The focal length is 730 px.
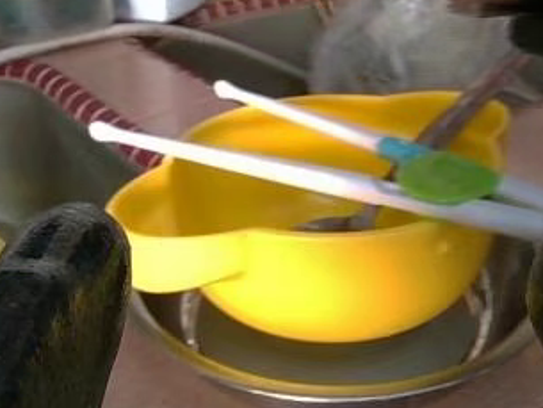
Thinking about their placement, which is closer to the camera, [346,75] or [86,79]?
[86,79]

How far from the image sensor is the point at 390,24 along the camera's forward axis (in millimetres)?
678

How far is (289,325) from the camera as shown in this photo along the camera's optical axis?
21.1cm

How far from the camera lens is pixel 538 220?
176 millimetres

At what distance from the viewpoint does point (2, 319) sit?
70 mm

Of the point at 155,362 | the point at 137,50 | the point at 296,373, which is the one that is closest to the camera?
the point at 296,373

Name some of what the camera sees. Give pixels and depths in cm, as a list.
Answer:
- metal spoon handle (476, 107): 26.2 cm

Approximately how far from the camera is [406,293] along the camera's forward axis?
20.1 cm

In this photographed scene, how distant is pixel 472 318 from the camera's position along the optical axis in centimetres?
23.2

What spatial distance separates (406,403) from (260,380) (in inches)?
1.66

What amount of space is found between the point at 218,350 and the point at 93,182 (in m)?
0.265

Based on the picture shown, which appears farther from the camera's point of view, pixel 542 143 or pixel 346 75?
pixel 346 75

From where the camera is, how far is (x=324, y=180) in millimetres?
207

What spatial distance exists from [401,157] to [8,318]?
16.1 cm

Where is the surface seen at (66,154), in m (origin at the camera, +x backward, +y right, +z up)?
(-0.489, -0.140, 0.034)

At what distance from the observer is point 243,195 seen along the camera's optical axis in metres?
0.263

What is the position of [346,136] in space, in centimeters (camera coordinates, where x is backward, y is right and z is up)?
(-23.7, 2.4, 2.3)

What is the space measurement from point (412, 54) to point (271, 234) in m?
0.503
